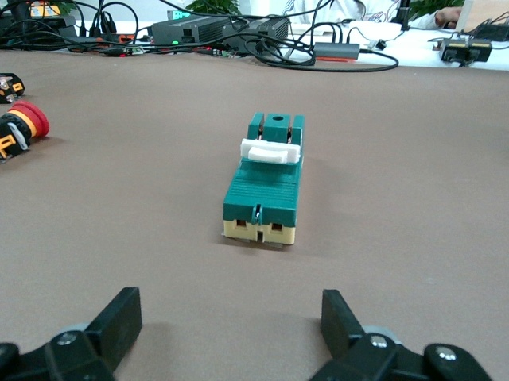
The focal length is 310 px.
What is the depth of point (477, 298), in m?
0.157
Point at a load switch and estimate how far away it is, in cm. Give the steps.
Pixel: (263, 182)
Edge pixels: (234, 174), (300, 181)
Span in pixels = sqrt((300 - 234)**2 + (181 - 174)**2) = 66 px
Actual span ~ 4.4 cm
Depth = focal length * actual span / span in pixels = 310 * 4.4 / 66 = 20.7 cm
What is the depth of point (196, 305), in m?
0.155
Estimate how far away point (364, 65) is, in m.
0.589
